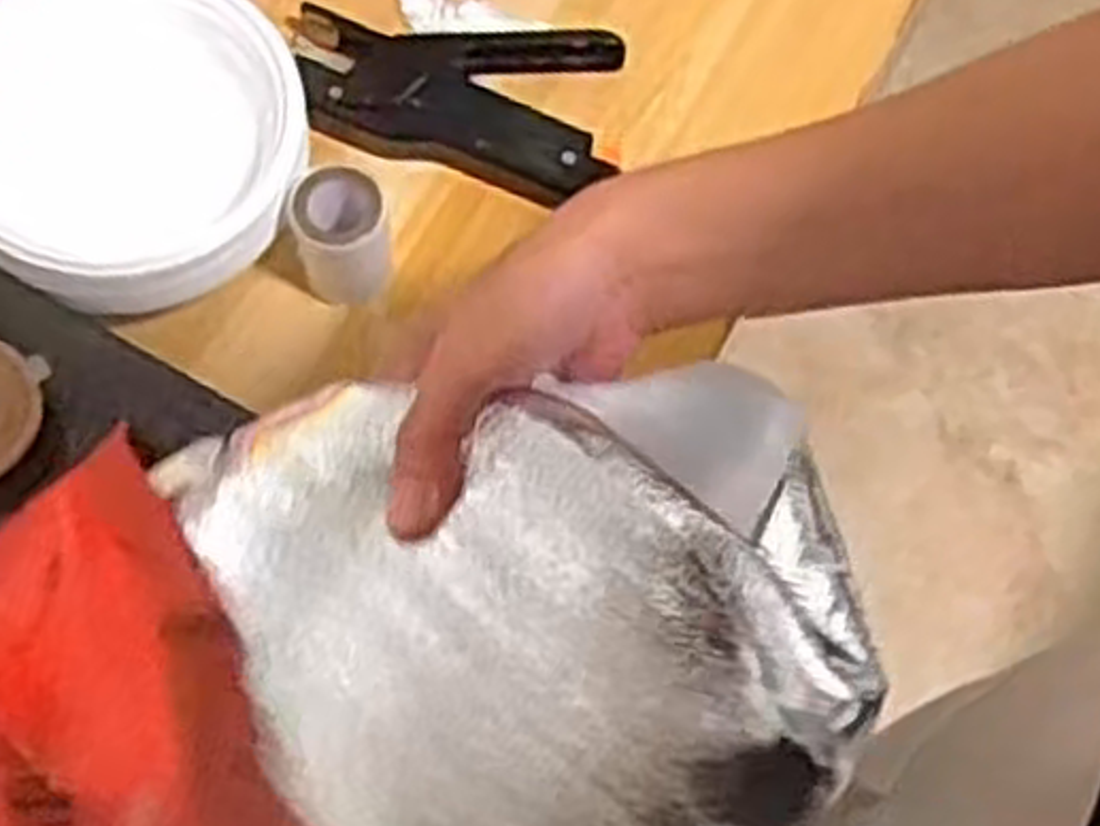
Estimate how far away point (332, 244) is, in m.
0.665
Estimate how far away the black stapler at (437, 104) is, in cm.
73.0
